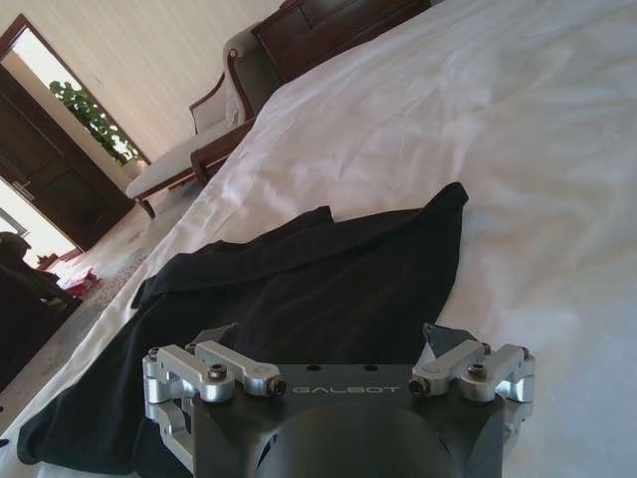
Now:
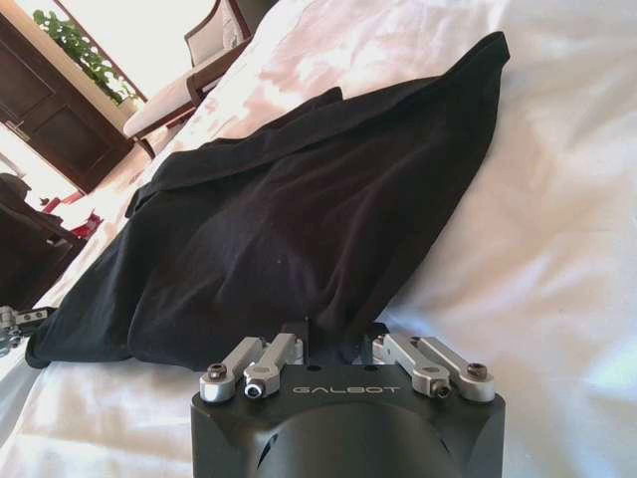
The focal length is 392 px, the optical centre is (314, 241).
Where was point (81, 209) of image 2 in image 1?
[77, 267]
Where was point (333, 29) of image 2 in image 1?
[326, 135]
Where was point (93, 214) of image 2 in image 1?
[90, 273]
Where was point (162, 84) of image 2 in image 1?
[166, 147]
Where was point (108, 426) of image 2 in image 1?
out of view
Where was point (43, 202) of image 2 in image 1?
[40, 260]
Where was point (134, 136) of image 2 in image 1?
[136, 198]
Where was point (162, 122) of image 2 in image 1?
[164, 185]
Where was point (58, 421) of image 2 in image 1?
out of view
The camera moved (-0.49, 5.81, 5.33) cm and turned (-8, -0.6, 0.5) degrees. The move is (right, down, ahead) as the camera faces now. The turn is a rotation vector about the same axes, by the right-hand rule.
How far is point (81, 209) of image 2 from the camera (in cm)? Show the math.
Same point in image 1: (77, 267)
Lens distortion: small
Corrected for the turn = (77, 267) rotated by (8, 0.6, -0.5) degrees = (83, 214)
Parallax in y = 214 - 209 = 5 px, too small to triangulate
Depth ≈ 405.7 cm
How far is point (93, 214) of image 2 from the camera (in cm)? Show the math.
Same point in image 1: (90, 273)
Lens distortion: small
Corrected for the turn = (90, 273) rotated by (8, 0.6, -0.5) degrees = (96, 220)
Parallax in y = 220 - 214 = 6 px, too small to triangulate
Depth ≈ 332.0 cm
